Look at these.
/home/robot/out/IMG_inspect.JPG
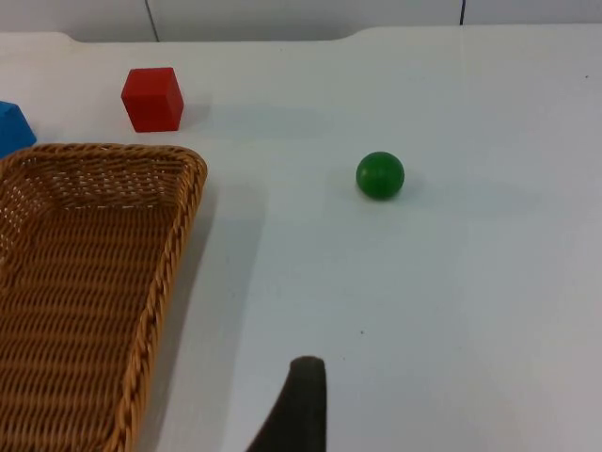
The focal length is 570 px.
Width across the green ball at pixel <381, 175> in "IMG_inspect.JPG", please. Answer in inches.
1.7
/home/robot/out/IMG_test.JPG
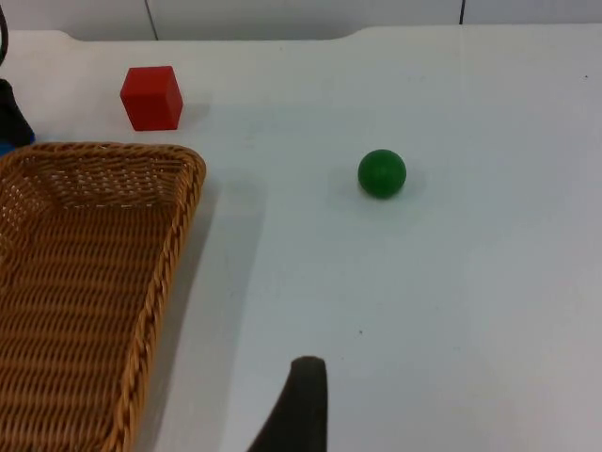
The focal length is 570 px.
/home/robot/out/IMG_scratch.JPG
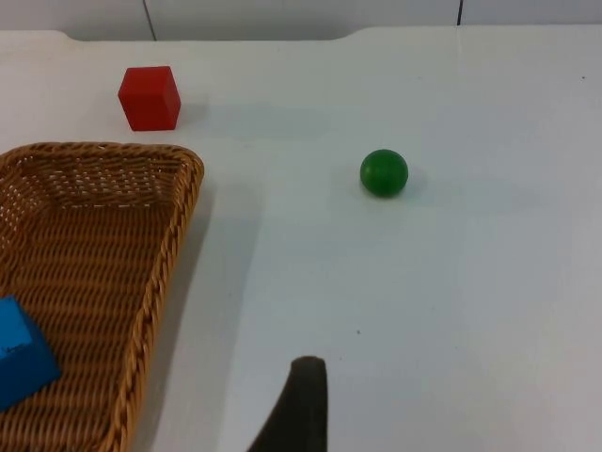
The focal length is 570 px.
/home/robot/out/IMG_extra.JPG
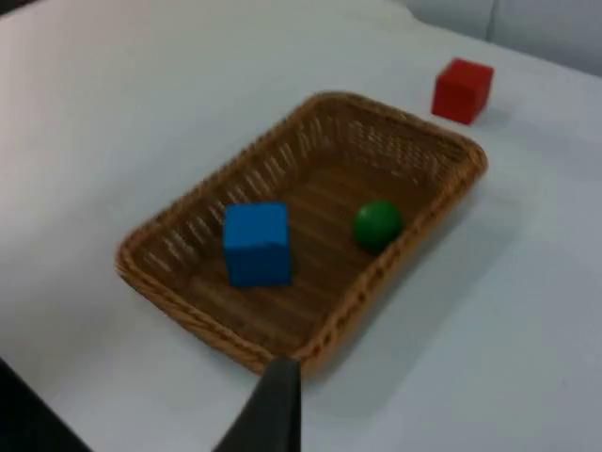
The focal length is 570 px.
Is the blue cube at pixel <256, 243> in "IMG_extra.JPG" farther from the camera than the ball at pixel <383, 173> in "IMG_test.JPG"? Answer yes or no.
No
